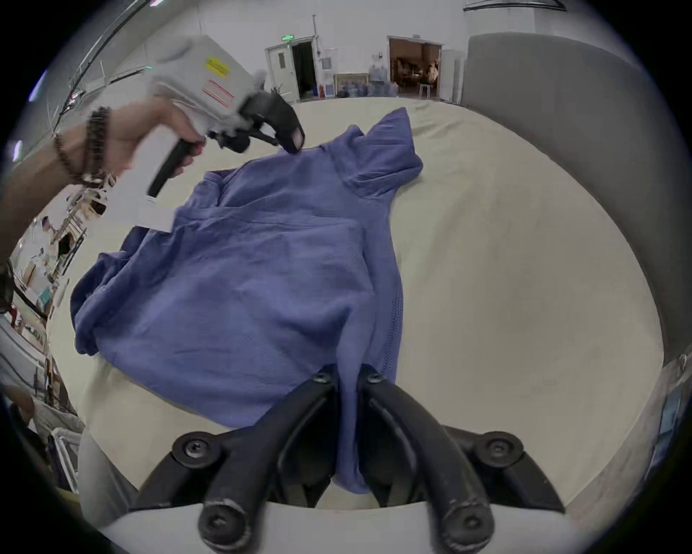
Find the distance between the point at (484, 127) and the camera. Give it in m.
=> 0.476 m
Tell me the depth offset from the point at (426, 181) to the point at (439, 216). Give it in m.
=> -0.040 m
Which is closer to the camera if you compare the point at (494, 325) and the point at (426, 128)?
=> The point at (494, 325)
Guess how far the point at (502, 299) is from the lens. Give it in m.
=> 0.141 m
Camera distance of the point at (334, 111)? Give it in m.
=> 0.578 m
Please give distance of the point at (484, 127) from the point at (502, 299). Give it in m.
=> 0.728 m
